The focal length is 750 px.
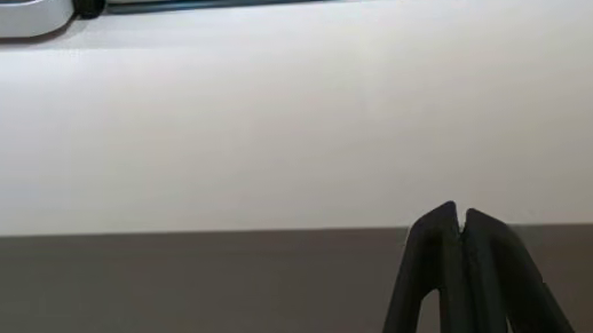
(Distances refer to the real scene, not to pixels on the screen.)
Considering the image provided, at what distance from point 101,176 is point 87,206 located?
0.089 feet

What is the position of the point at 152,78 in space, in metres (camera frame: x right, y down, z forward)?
(-0.097, -0.059, 0.545)

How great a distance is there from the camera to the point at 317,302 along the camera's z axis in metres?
0.431

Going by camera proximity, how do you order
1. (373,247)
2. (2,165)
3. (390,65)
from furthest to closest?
(390,65) → (2,165) → (373,247)

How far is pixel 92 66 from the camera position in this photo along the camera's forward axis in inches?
22.32

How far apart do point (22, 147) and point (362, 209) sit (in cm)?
22.1

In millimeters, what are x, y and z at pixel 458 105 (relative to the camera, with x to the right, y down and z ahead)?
(105, -39, 484)

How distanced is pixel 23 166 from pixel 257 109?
144 millimetres

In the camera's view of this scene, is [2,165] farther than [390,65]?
No

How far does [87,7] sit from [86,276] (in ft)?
0.894

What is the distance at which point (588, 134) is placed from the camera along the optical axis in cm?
44.5

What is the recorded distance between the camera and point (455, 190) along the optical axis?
1.356 feet

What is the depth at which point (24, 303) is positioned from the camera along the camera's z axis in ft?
1.483

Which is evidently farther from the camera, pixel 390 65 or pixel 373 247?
pixel 390 65

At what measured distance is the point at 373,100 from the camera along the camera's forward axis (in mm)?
498

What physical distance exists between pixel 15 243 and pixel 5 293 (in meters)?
0.044

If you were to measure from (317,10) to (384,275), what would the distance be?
27.4 cm

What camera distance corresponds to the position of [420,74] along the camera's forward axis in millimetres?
518

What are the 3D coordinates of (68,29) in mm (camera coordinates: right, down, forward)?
(-172, -102, 618)

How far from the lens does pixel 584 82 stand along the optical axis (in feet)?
1.613

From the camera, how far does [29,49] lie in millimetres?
594

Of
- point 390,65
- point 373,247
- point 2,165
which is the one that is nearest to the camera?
point 373,247
